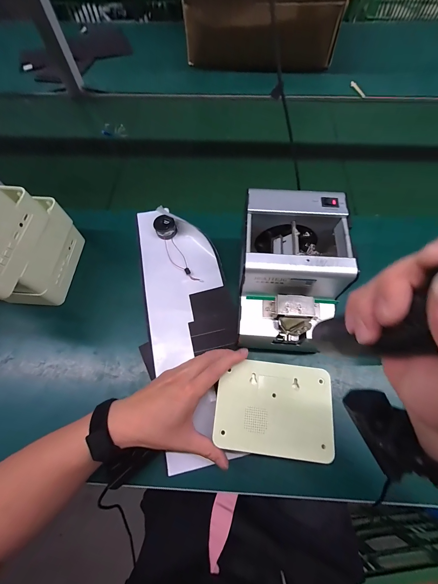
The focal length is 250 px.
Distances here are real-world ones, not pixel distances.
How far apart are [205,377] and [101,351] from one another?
186 mm

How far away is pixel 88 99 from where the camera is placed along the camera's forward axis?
712 millimetres

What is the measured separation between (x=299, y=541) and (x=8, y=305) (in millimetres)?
572

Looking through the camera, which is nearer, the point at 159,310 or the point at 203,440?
the point at 203,440

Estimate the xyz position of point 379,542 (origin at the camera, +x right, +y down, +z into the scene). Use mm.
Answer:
(406, 634, 630)

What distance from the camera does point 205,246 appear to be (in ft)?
1.483

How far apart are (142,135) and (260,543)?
92.7 cm

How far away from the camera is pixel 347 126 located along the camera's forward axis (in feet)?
1.963

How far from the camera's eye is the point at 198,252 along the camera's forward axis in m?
0.446

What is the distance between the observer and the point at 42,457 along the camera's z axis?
0.280 m

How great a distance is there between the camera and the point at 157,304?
1.343ft

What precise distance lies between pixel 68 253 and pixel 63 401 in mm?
232

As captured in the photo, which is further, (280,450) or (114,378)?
(114,378)

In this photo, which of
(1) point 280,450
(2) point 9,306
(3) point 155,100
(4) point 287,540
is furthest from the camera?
(3) point 155,100

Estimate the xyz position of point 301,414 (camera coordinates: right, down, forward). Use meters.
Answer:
(0.099, 0.146, 0.297)

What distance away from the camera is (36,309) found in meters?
0.407

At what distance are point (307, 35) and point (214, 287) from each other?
711mm

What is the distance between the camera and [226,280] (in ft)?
1.391

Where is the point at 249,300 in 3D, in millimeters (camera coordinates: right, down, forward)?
(40, 11, 327)

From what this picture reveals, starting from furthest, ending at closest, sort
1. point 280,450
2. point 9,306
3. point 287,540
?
point 9,306, point 287,540, point 280,450

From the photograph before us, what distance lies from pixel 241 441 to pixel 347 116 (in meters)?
0.718

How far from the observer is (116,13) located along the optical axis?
107.2cm
